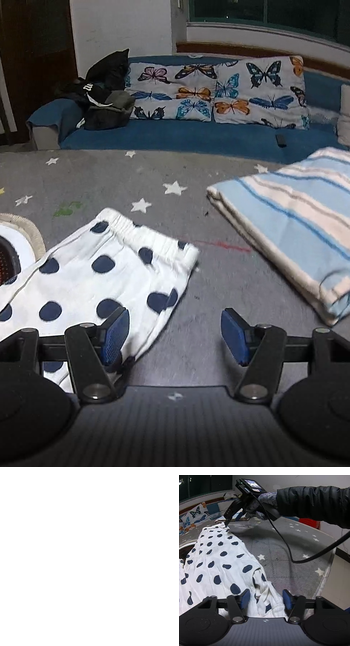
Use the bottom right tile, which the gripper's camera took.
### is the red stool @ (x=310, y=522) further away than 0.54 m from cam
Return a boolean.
True

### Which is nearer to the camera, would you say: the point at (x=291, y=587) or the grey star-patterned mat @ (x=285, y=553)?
The point at (x=291, y=587)

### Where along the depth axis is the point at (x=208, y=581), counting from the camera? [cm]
16.6 cm

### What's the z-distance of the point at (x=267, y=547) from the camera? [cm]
28.3 cm

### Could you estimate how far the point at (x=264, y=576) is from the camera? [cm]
17.7 cm

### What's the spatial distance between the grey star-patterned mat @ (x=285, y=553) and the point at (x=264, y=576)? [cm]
11.1 cm

